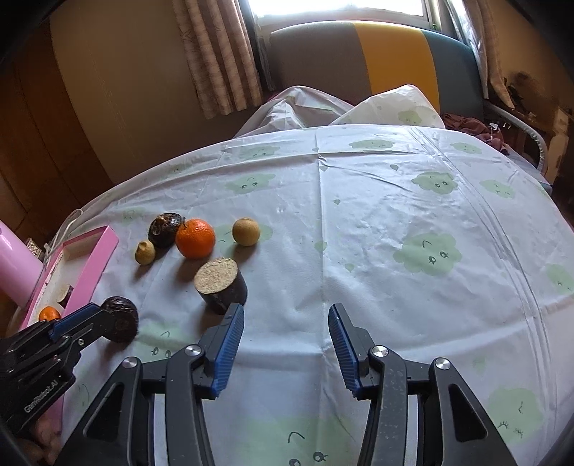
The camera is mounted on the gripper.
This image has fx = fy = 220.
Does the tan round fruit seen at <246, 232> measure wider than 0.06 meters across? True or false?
false
